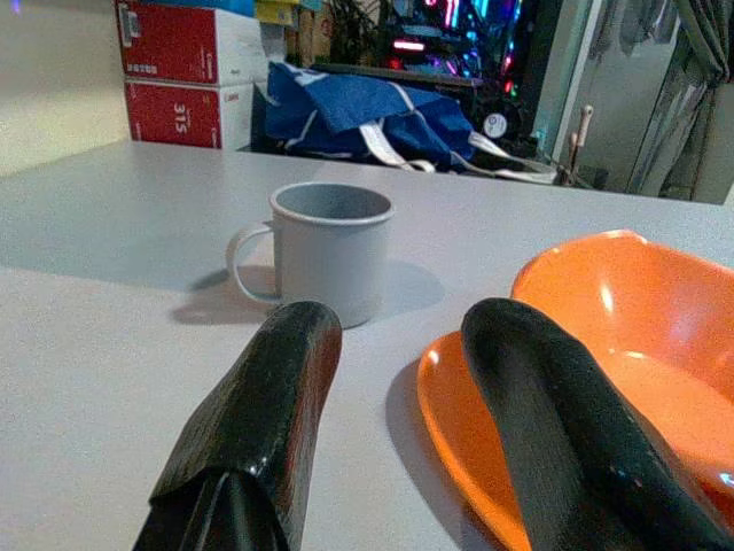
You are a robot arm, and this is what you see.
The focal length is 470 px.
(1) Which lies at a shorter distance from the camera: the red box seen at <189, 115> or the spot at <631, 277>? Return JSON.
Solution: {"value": "spot at <631, 277>"}
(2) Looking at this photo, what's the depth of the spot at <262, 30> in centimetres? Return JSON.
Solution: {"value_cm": 79}
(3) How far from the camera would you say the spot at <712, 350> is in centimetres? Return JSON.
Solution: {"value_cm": 27}
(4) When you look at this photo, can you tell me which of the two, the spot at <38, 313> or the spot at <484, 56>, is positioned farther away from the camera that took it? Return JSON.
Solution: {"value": "spot at <484, 56>"}
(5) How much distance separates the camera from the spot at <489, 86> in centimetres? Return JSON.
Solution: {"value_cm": 88}
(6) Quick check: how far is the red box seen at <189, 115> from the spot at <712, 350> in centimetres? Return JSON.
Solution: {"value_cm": 71}
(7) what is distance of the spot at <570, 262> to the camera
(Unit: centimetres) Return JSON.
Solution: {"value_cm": 29}
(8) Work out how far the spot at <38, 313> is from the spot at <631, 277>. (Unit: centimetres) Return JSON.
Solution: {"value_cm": 38}
